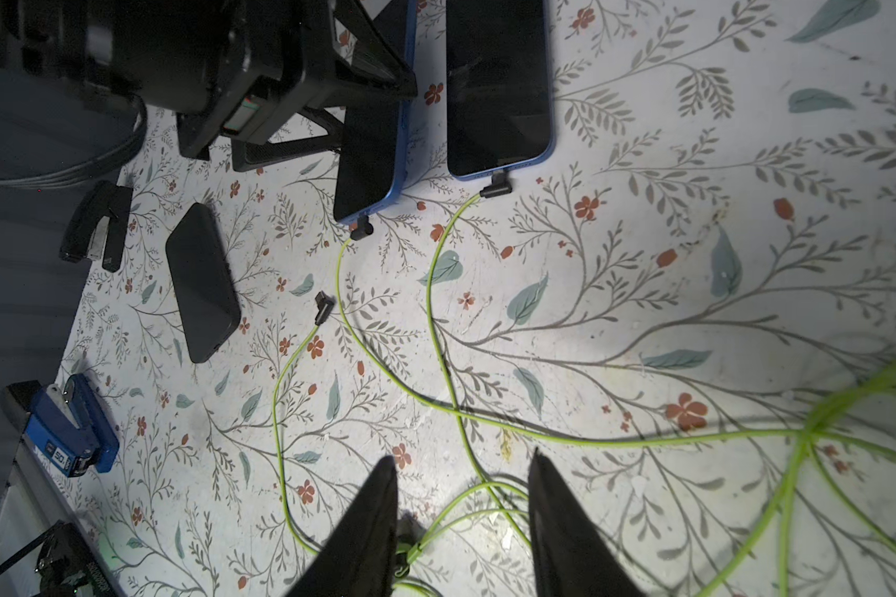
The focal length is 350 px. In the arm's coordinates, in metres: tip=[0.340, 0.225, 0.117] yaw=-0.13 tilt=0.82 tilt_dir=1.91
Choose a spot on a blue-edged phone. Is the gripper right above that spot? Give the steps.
Blue-edged phone: at (498, 88)
Spot straight below the gripper: (555, 426)
Error right in the image ≈ -0.022 m
Error up in the image ≈ 0.190 m
Image right, in the arm's axes = (cos(yaw), sin(yaw)) = (cos(-0.13), sin(-0.13)) = (0.992, -0.130)
Image up, in the arm's axes = (-sin(yaw), cos(yaw)) = (0.130, 0.992)
Move = error right × image right + error up × image up = -0.022 × (0.992, -0.130) + 0.190 × (0.130, 0.992) = (0.003, 0.191) m
New position = tip + move = (0.340, 0.225) + (0.003, 0.191) = (0.343, 0.416) m
Length of the move = √(0.003² + 0.191²) = 0.191 m
Lined up (within 0.02 m)? 0.191 ≥ 0.02, so no
